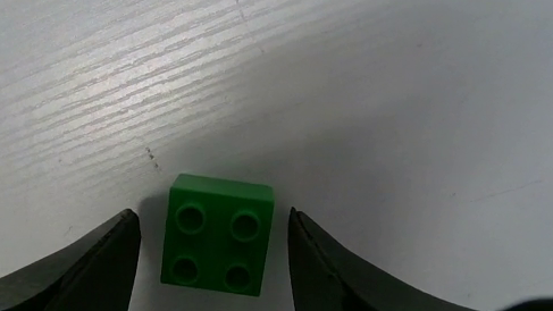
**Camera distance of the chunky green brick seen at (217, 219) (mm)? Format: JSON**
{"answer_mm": 133}

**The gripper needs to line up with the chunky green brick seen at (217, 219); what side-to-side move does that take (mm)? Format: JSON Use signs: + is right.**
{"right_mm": 2}

